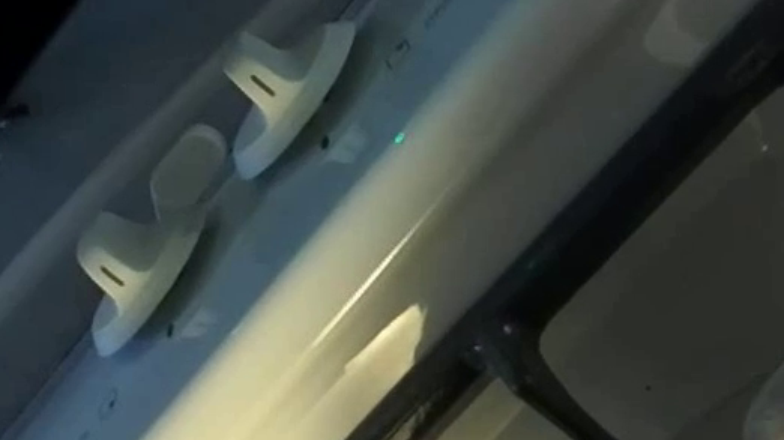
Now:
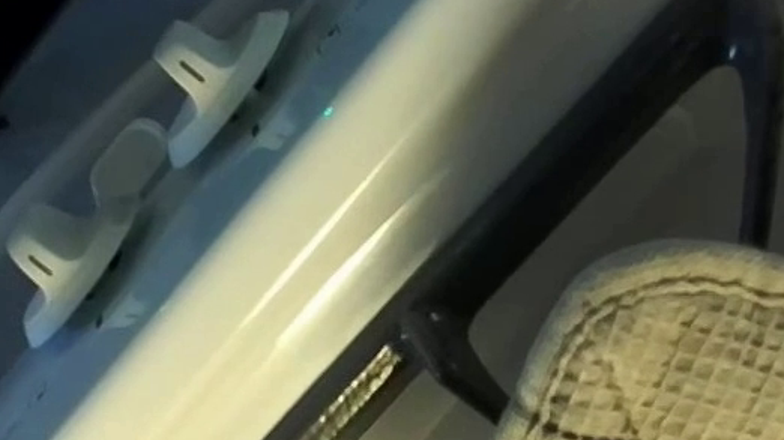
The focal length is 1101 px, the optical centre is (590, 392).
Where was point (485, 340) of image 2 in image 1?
[554, 345]
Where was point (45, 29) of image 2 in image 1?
[65, 18]
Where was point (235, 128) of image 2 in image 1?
[304, 140]
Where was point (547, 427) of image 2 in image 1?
moved
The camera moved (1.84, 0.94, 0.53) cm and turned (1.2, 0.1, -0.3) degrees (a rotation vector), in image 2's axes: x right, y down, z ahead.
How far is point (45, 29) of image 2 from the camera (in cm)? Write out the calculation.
Same point in image 1: (65, 18)
Lens distortion: small
Without the rotation = (65, 18) rotated by (-1.2, -0.1, 0.3) degrees = (68, 41)
Parallax in x = 68 − 45 = 23 px
Pixels from centre = 68 − 590 = -522 px
Depth = (focal length × move right − pixels from centre × move ahead) / parallax = (1101 × 1.84 − (-522) × 0.53) / 23 = (2025.84 − (-276.66)) / 23 = 2302.5 / 23 = 100.1 cm
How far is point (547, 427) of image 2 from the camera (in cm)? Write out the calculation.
Same point in image 1: it moved, so can't triangulate
Depth by eye ≈ 21.6 cm
